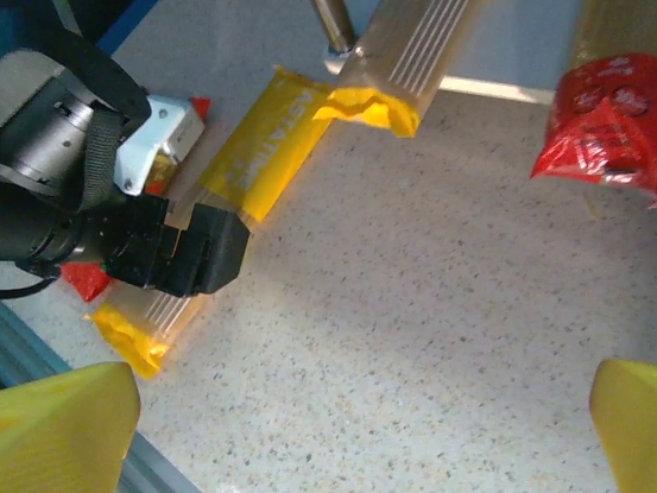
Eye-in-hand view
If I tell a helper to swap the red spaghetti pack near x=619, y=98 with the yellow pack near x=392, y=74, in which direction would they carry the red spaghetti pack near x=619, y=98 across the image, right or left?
left
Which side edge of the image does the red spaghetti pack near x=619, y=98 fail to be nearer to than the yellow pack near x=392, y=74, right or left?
left
